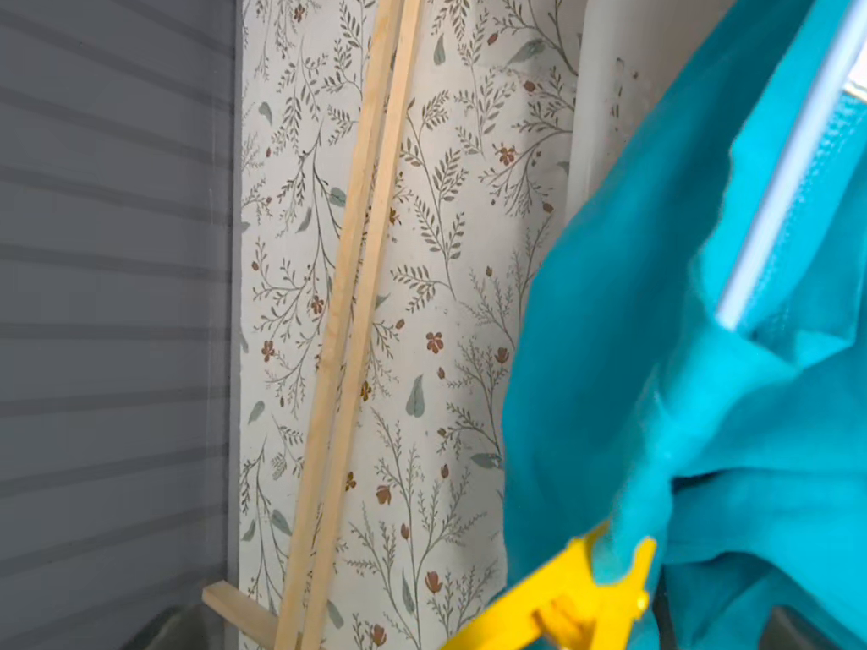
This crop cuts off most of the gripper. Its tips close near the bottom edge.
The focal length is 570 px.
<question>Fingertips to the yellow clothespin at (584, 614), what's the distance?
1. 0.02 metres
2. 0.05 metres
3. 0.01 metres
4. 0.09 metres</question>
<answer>1.</answer>
